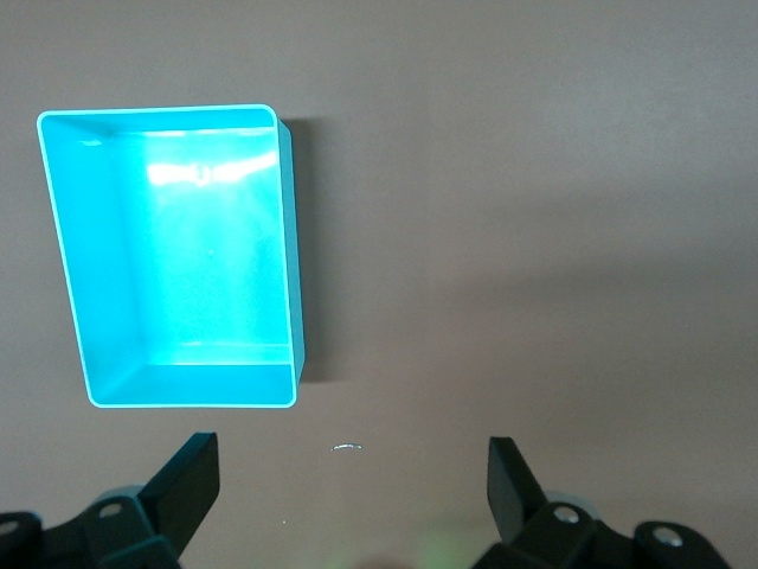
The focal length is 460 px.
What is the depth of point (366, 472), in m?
0.65
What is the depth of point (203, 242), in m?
0.58
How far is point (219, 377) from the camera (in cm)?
58.1
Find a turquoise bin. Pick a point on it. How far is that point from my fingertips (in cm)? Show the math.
Where the fingertips would meet: at (353, 463), depth ≈ 16.4 cm
Turquoise bin: at (172, 198), depth ≈ 56.5 cm
Forward = object depth - fingertip depth = 56.5 - 16.4 = 40.1 cm
Right of the fingertips ≈ -25.0 cm
Down from the fingertips ≈ -17.5 cm
Total distance = sqrt(forward^2 + right^2 + down^2) = sqrt(40.1^2 + (-25.0)^2 + (-17.5)^2) = 50.4 cm
